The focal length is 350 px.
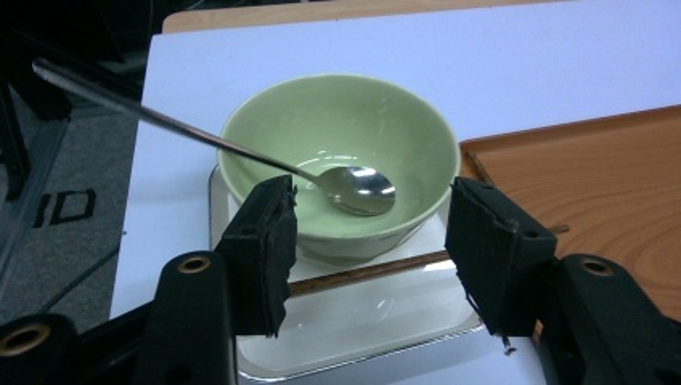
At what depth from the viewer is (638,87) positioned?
33.6 cm

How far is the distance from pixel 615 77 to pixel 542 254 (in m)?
0.38

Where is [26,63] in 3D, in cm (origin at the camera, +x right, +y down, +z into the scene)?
(-91.4, -37.8, 100.8)

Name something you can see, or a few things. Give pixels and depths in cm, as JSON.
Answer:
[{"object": "pale green bowl", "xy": [338, 137], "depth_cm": 23.2}, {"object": "small shiny white tray", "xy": [354, 337], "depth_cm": 18.0}, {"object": "big wooden tray", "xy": [611, 169], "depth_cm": 26.0}, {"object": "metal spoon", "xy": [358, 188], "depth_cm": 20.9}]

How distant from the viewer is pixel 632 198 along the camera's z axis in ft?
0.80

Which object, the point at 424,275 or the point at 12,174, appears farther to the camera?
the point at 12,174

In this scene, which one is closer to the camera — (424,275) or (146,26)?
(424,275)

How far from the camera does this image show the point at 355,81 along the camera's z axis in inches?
8.43

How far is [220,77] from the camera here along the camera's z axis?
12.57 inches

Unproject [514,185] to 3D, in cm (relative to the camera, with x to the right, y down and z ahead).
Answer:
(12.4, -0.5, 24.7)

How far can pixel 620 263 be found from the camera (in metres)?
0.21

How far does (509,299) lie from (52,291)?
3.399 feet

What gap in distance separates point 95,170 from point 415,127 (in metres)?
1.13

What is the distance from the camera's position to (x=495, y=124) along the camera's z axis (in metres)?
0.29

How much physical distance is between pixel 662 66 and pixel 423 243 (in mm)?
359

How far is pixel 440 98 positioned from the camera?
0.31m

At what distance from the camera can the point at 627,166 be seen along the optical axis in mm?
263

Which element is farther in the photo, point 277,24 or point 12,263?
point 12,263
